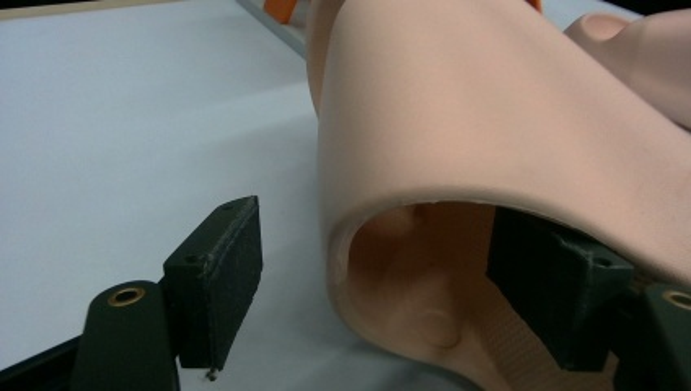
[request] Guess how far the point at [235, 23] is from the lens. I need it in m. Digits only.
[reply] 0.328
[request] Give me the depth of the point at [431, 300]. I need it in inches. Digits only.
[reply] 4.7
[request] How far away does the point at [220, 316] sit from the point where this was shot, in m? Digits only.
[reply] 0.070
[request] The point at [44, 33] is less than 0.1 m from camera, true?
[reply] No.
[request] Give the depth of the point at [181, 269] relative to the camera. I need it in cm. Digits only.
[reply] 6.5
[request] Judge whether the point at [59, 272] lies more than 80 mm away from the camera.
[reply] Yes.
